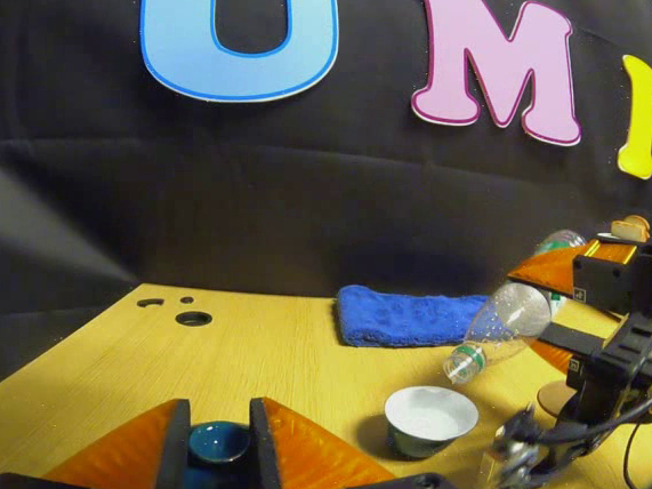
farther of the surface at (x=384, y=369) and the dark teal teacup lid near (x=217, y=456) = the surface at (x=384, y=369)
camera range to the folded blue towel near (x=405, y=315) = 57 cm
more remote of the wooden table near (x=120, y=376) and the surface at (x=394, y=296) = the surface at (x=394, y=296)
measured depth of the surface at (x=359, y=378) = 40 cm
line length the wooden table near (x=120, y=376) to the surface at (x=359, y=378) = 27 cm
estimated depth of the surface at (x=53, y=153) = 44 cm
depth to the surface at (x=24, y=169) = 44 cm
